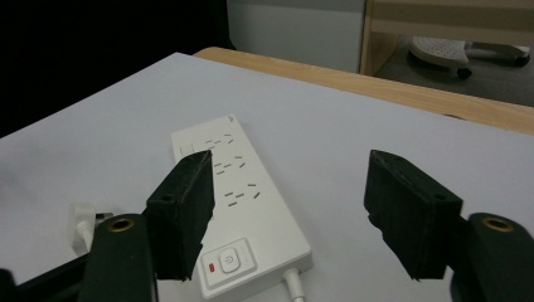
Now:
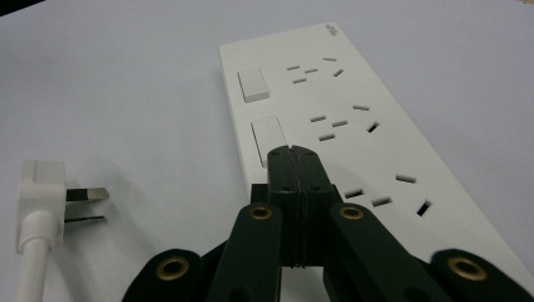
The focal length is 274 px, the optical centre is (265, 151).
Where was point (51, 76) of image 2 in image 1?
[68, 161]
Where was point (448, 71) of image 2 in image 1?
[296, 132]
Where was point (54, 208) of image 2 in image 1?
[90, 220]
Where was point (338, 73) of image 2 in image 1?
[230, 141]
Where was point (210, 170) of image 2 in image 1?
hidden
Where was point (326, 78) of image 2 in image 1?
[224, 145]
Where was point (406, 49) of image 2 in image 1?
[277, 123]
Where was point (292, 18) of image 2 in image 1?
[217, 110]
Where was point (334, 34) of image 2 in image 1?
[231, 121]
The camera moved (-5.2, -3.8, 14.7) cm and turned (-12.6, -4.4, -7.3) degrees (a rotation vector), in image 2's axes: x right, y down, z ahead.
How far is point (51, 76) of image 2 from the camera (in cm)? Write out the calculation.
Same point in image 1: (68, 161)
Lens distortion: small
Corrected for the turn = (68, 161) rotated by (12.6, 4.4, 7.3) degrees = (98, 78)
Shift in x = 98 − 51 = 47 px
Pixels from centre = 98 − 265 = -167 px
Depth = (focal length × move right − pixels from centre × move ahead) / shift = (274 × (-5.2) − (-167) × 14.7) / 47 = (-1424.8 − (-2454.9)) / 47 = 1030.1 / 47 = 21.9 cm
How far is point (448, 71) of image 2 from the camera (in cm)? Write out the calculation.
Same point in image 1: (296, 132)
Lens distortion: small
Corrected for the turn = (296, 132) rotated by (12.6, 4.4, 7.3) degrees = (325, 75)
Shift in x = 325 − 448 = -123 px
Pixels from centre = 325 − 265 = 60 px
Depth = (focal length × move right − pixels from centre × move ahead) / shift = (274 × (-5.2) − 60 × 14.7) / (-123) = (-1424.8 − 882) / (-123) = -2306.8 / (-123) = 18.8 cm
